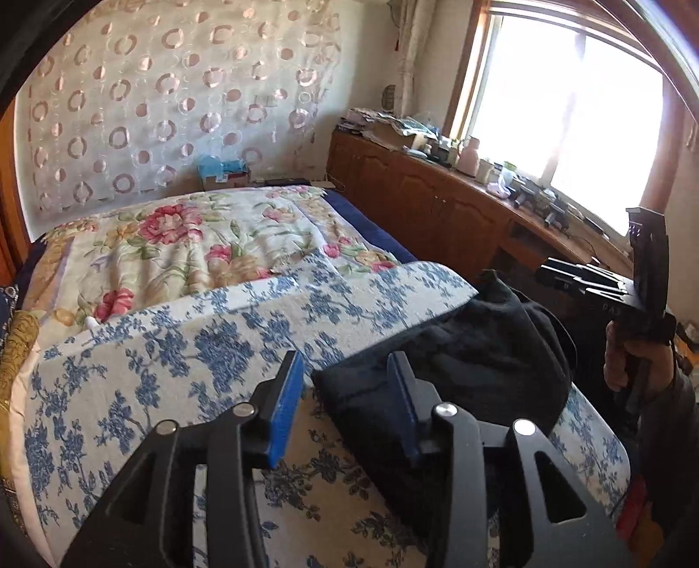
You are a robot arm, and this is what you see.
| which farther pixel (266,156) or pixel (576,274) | Pixel (266,156). |
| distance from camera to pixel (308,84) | 56.9 inches. |
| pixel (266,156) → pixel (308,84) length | 23.9 inches. |
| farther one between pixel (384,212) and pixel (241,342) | Pixel (384,212). |
